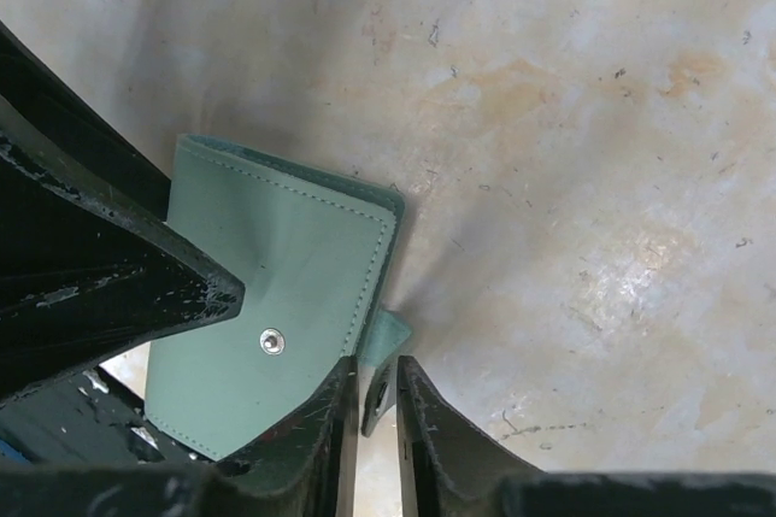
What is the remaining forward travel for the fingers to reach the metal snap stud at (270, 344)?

roughly 1.7 cm

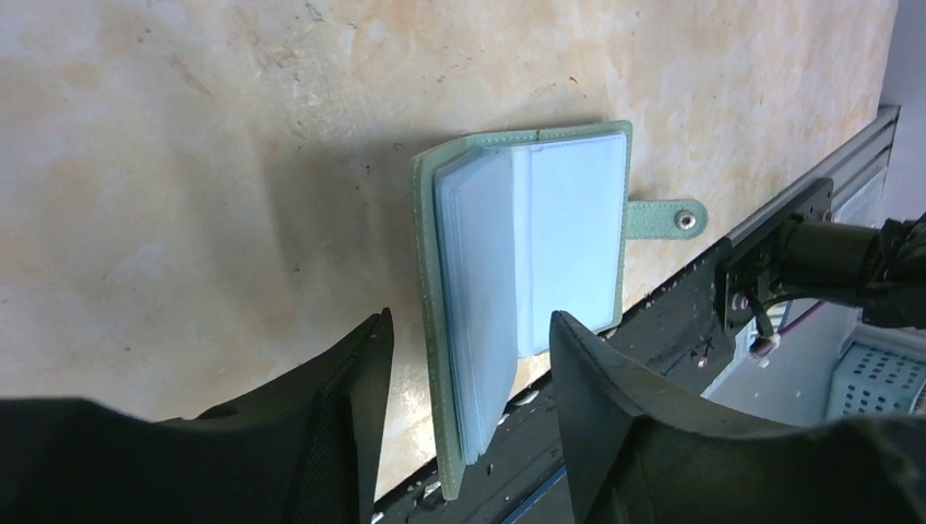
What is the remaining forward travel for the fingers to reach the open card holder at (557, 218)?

roughly 6.1 cm

